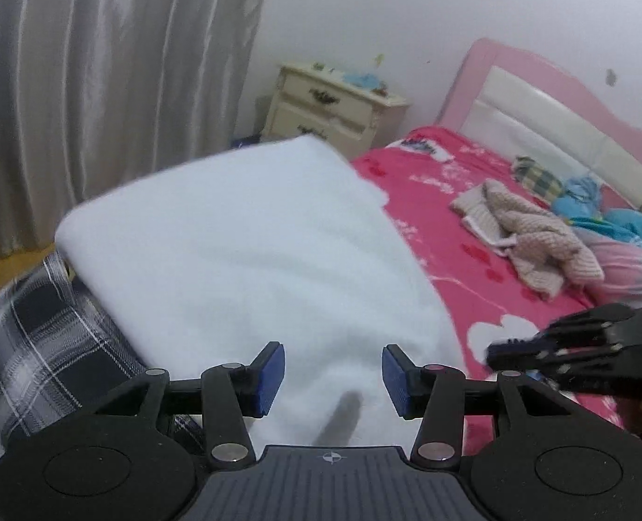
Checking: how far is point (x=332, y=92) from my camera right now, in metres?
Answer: 1.357
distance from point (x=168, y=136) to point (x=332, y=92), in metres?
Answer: 0.695
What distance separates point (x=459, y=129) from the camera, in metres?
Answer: 1.429
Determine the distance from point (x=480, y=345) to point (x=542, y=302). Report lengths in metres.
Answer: 0.258
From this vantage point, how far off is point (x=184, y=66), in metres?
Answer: 1.036
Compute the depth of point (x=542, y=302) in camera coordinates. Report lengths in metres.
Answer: 0.591
